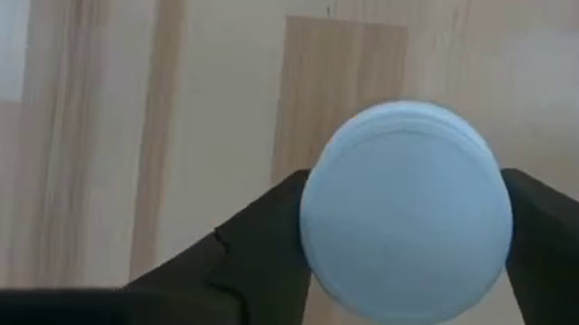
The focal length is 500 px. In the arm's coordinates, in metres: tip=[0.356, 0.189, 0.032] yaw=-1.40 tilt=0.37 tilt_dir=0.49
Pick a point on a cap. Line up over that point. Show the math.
Cap: pixel (328, 227)
Spot straight below the gripper: (407, 188)
Error right in the picture ≈ -0.013 m
Error up in the picture ≈ -0.002 m
Picture right, in the arm's axes = (cos(yaw), sin(yaw)) = (cos(-1.40), sin(-1.40)) = (0.170, -0.985)
Picture up, in the arm's axes = (-sin(yaw), cos(yaw)) = (0.985, 0.170)
Move = error right × picture right + error up × picture up = -0.013 × (0.170, -0.985) + (-0.002) × (0.985, 0.170) = (-0.004, 0.012) m
New position = tip + move = (0.356, 0.189) + (-0.004, 0.012) = (0.352, 0.201) m
Distance to move = √((-0.004)² + 0.012²) = 0.013 m
Lined up before moving (within 0.02 m)? 0.013 < 0.02, so yes
